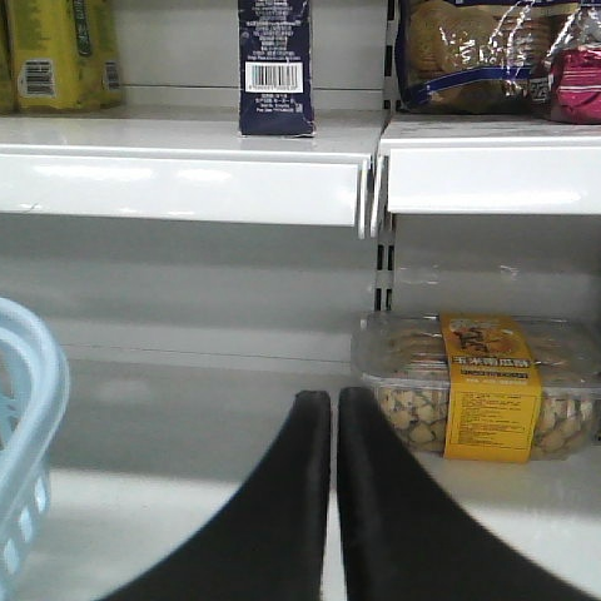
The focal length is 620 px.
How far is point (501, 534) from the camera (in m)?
0.477
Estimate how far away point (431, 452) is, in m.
0.567
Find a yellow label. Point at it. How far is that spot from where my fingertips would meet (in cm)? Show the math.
Where the fingertips would meet: at (331, 433), depth ~ 12.0 cm
Yellow label: at (496, 387), depth ~ 51.2 cm
Forward = object depth - fingertip depth = 51.2 - 12.0 = 39.2 cm
Right of the fingertips ~ 13.5 cm
Down from the fingertips ~ 6.0 cm
Straight-line distance = sqrt(forward**2 + right**2 + down**2) = sqrt(39.2**2 + 13.5**2 + 6.0**2) = 41.9 cm
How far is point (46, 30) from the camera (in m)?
0.498
